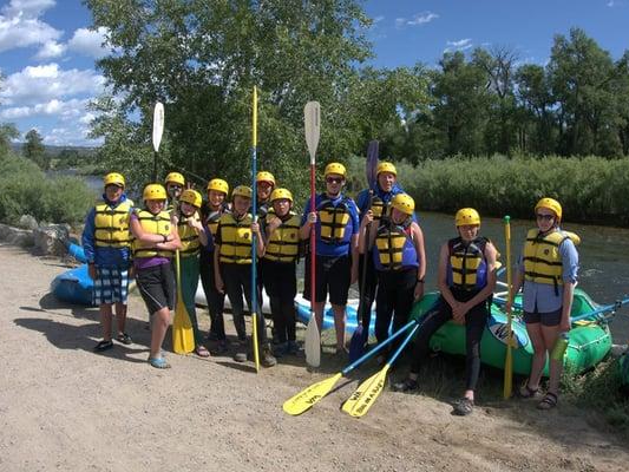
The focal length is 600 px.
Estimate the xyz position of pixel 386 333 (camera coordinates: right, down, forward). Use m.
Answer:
(0.60, 0.82, 5.05)

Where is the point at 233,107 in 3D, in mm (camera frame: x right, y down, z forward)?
(-1185, -1863, 8769)

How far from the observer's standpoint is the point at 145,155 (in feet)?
29.0

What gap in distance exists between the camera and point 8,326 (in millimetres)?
5739

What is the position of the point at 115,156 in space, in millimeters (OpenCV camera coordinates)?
(-2938, -1173, 8884)

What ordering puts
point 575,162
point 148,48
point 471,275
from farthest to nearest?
1. point 575,162
2. point 148,48
3. point 471,275

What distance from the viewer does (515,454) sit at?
11.8 feet

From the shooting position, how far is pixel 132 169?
8.90 metres

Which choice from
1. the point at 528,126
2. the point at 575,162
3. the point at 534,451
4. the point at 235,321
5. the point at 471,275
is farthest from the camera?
the point at 528,126

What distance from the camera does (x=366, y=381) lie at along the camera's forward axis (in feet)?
14.7

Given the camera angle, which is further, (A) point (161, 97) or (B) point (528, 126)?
(B) point (528, 126)

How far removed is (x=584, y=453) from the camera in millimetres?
3669

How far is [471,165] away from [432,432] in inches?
1105

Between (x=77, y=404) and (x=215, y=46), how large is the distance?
6420 mm

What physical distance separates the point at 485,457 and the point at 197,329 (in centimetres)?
294

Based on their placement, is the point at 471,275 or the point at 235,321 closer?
the point at 471,275

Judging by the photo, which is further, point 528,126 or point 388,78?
point 528,126

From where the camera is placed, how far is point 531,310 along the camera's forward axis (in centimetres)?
437

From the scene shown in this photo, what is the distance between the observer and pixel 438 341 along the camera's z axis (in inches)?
192

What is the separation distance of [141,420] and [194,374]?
0.89 meters

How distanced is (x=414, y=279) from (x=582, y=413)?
5.06ft

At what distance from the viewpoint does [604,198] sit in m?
22.2

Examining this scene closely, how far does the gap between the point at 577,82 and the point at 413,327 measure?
39717mm
